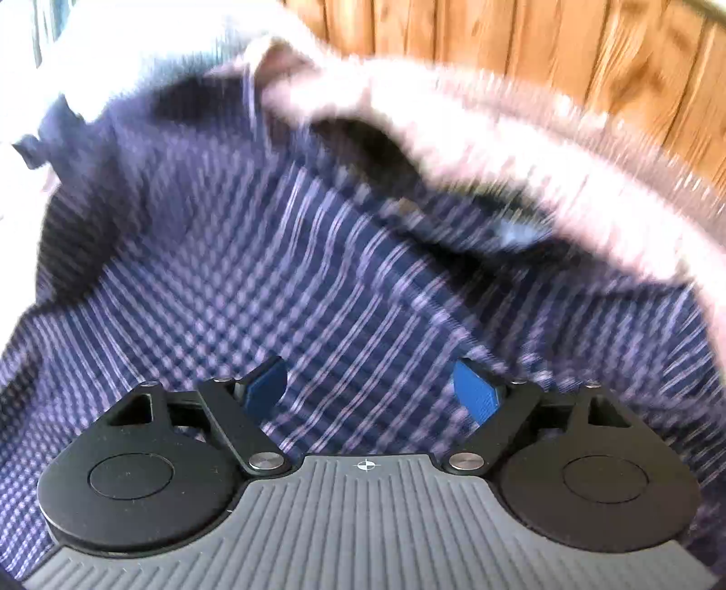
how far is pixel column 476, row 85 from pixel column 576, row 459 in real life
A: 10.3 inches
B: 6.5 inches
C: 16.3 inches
C
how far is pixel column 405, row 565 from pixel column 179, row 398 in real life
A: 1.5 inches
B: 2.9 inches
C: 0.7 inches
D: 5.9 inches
B
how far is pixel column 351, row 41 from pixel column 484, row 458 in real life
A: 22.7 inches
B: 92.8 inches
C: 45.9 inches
A
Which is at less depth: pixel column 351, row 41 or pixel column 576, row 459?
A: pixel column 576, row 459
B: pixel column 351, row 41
A
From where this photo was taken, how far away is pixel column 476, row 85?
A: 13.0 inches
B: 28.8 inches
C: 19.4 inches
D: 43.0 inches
A
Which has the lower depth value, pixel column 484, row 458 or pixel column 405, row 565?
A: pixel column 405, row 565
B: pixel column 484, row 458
A
